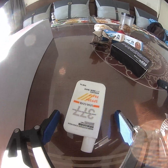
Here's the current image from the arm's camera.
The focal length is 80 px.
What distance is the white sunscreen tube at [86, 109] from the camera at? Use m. 0.090 m
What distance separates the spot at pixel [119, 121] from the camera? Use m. 0.093 m
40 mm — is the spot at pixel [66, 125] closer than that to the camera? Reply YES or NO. NO
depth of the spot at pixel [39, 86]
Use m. 0.154 m
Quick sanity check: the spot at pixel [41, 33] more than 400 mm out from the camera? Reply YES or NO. NO
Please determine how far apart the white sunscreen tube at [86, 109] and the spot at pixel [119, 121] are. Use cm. 5.0 cm
